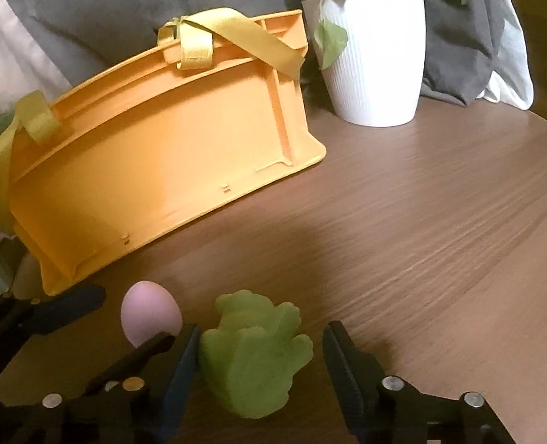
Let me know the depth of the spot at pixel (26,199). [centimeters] 15.3 cm or so.
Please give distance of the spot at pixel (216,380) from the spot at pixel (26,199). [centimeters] Around 18.3 cm, point to point.
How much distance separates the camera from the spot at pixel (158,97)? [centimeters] I'd estimate 16.9 cm.
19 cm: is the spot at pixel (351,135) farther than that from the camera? Yes
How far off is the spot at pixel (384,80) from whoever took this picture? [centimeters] Close to 26.2 cm.
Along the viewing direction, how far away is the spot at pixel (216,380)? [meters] Estimated at 0.099 m.
